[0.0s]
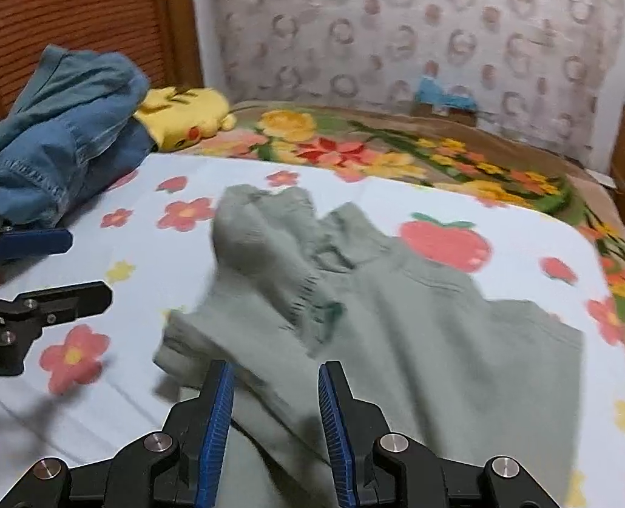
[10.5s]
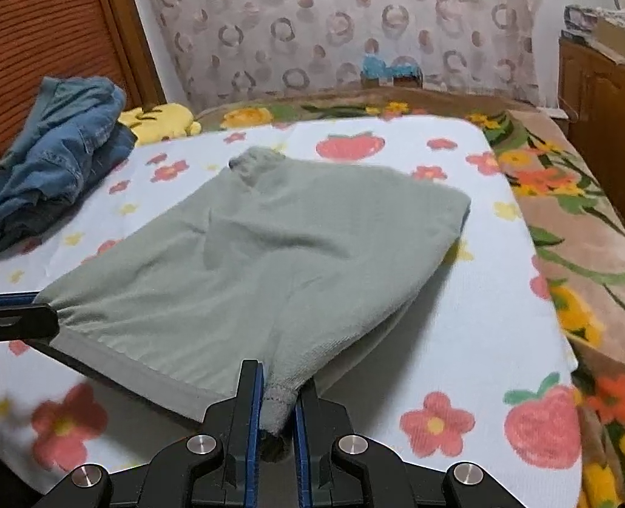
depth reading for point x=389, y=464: 7.1 cm.
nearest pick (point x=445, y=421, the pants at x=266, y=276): Point x=445, y=421.
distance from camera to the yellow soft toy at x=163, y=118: 118.5 cm.
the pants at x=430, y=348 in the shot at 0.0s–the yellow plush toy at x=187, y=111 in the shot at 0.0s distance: 104.7 cm.
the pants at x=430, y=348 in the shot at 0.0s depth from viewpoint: 20.0 cm.
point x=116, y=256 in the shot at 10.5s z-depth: 22.0 cm.
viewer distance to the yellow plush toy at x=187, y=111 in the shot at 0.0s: 102.4 cm.
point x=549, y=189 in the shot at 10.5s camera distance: 75.3 cm.
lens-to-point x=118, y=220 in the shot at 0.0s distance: 32.1 cm.
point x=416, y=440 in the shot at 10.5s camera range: 15.5 cm.
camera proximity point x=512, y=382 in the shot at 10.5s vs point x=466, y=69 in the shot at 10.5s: Point x=512, y=382 in the shot at 10.5s.
